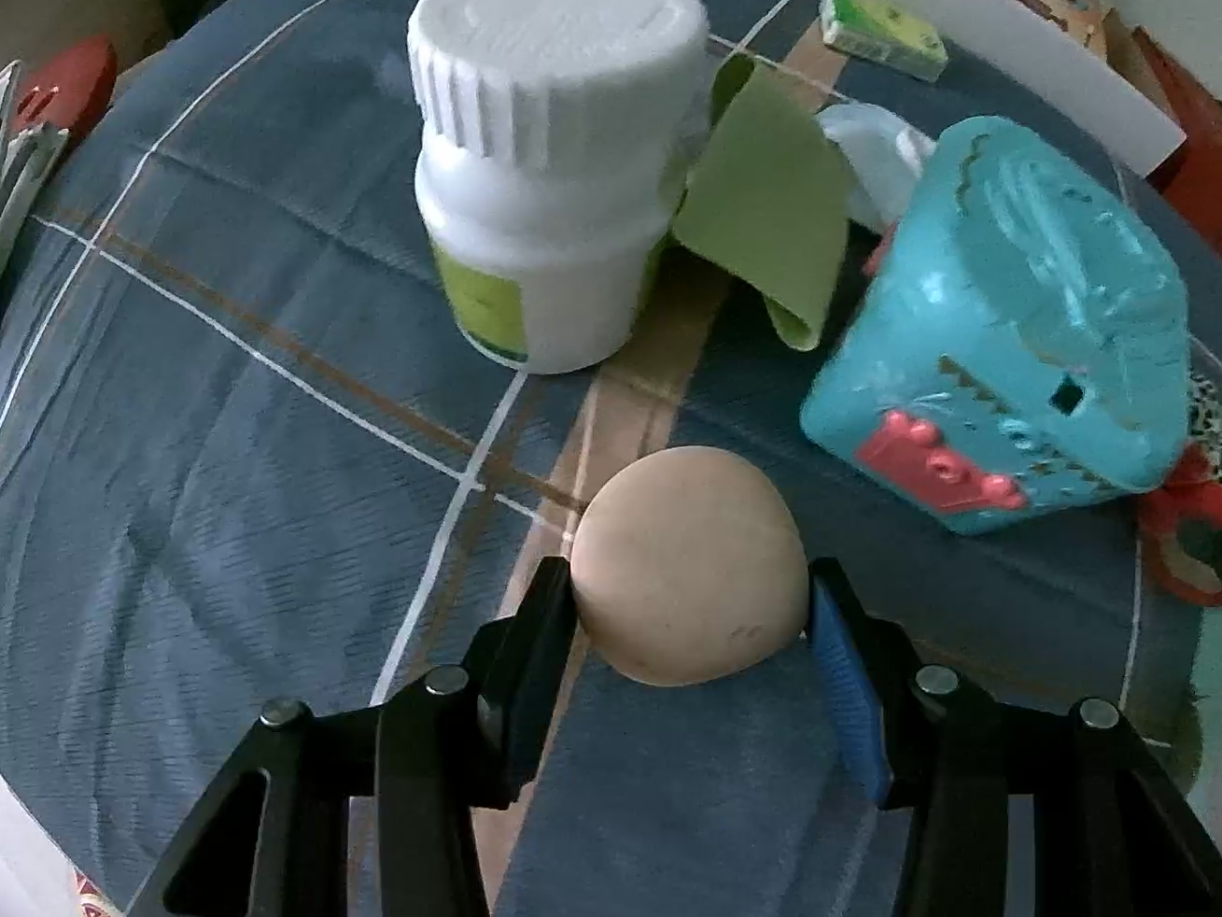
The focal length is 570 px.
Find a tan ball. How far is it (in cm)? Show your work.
Position in the image: (689, 560)
Endpoints: (654, 454), (718, 676)
Apparent size = sqrt((718 - 654)^2 + (676 - 454)^2) = 231 px
True size: about 4.7 cm
Distance from the camera = focal length * true size / apparent size = 570 * 4.7 / 231 = 11.6 cm
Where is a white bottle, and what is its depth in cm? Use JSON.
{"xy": [554, 63], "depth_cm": 6.9}
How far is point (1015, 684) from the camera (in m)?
0.148
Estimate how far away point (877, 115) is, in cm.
19.2
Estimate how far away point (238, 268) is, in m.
0.145
